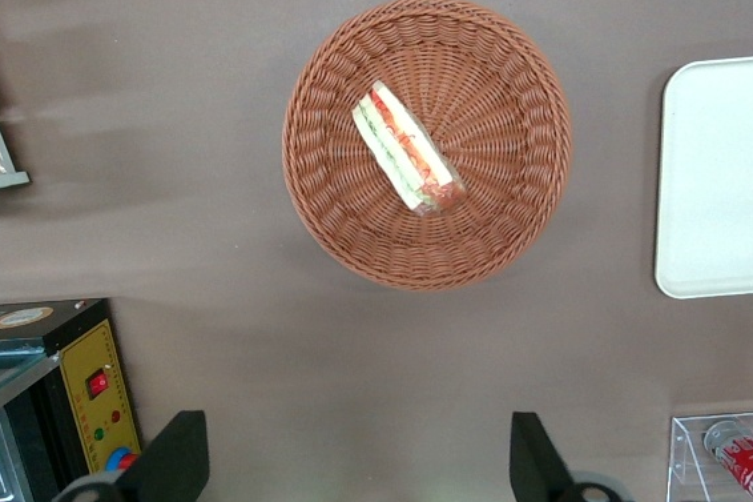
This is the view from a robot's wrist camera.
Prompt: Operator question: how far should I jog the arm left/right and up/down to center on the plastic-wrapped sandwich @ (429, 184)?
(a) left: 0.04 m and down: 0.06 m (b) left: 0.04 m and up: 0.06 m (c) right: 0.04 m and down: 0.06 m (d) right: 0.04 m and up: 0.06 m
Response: d

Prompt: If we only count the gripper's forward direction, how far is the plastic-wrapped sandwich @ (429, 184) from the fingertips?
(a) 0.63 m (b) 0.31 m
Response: b

